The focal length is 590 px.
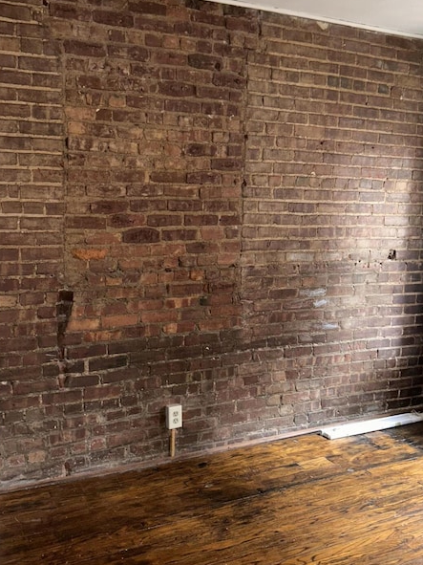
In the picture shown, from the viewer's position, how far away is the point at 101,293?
311cm

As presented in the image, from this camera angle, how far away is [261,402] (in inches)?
143

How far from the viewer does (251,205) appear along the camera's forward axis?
3.43m

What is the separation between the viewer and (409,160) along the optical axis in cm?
391

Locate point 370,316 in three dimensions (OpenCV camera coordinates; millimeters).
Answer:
(1068, 229, 3930)

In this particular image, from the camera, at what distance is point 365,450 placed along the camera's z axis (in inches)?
139

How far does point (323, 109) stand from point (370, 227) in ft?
2.72

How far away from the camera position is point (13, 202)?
9.39 ft

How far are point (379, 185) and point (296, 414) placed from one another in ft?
5.16

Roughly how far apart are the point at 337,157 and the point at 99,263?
5.36ft

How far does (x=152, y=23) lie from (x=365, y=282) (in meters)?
2.05

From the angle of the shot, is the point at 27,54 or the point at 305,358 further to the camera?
the point at 305,358

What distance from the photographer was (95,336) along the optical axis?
10.2 ft

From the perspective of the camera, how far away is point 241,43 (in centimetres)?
328

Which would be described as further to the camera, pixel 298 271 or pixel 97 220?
pixel 298 271

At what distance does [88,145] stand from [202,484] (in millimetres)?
1825

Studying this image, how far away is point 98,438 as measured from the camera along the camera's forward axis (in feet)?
10.5

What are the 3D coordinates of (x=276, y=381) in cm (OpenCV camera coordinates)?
(40, 61, 366)

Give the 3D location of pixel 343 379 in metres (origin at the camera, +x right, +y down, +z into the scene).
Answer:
(0.87, 0.64, 3.89)

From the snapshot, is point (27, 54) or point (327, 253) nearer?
point (27, 54)

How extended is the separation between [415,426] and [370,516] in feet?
4.10
